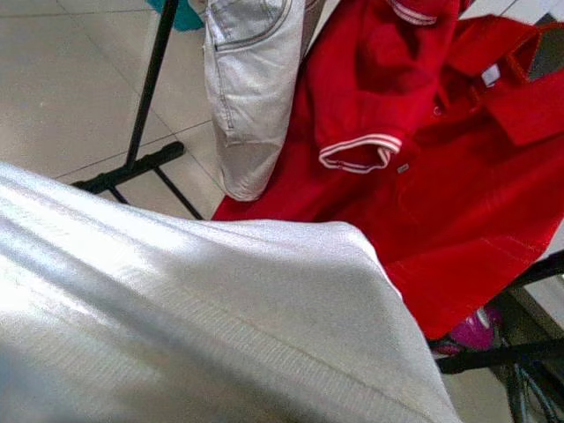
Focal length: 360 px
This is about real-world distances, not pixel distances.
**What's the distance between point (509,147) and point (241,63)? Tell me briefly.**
approx 12.0 inches

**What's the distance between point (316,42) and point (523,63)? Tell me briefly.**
approx 9.3 inches

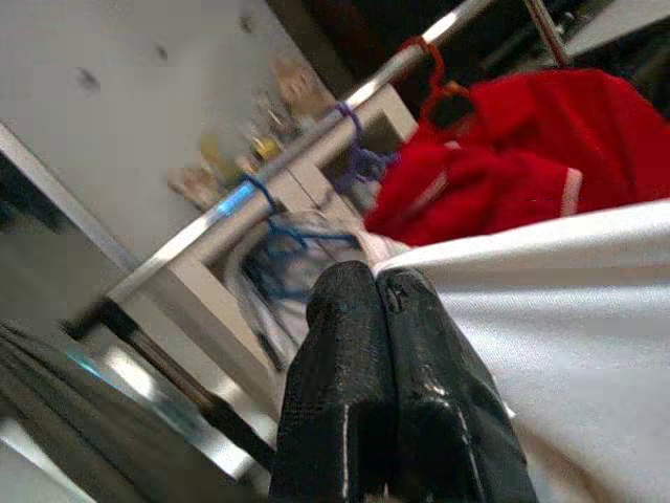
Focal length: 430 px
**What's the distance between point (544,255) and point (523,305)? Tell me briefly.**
approx 0.5 inches

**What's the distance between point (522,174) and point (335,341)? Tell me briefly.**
approx 18.9 inches

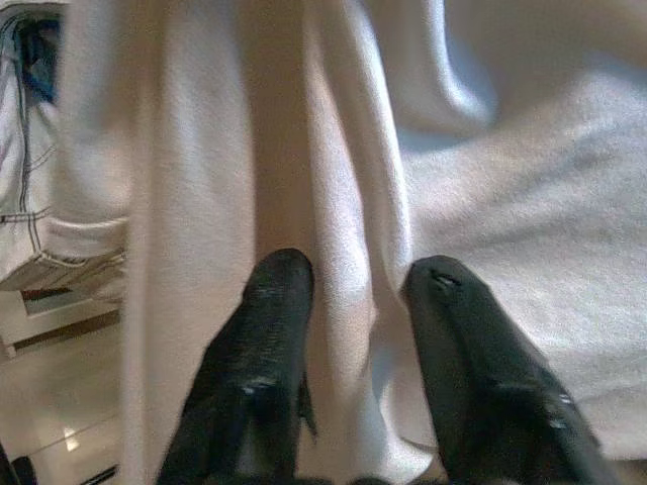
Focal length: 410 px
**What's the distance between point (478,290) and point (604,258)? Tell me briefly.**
approx 1.6 inches

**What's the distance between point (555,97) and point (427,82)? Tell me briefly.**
approx 1.1 inches

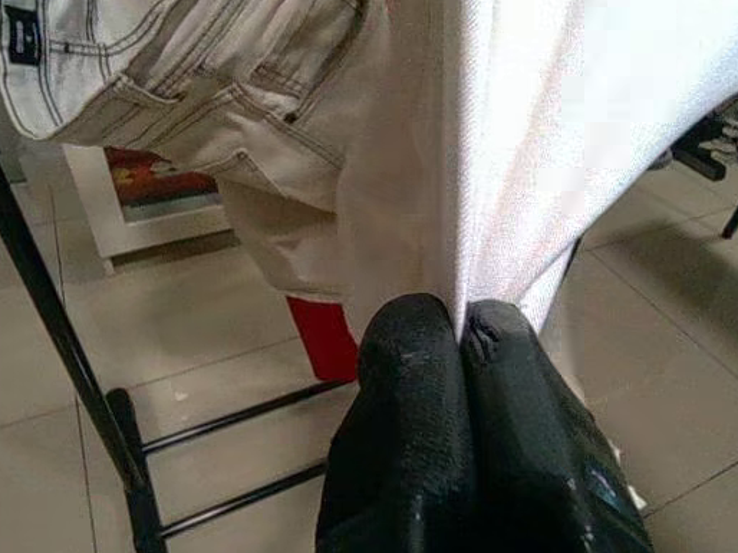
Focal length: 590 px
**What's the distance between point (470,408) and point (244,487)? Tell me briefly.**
approx 34.3 inches

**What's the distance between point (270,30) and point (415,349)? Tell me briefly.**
approx 14.1 inches

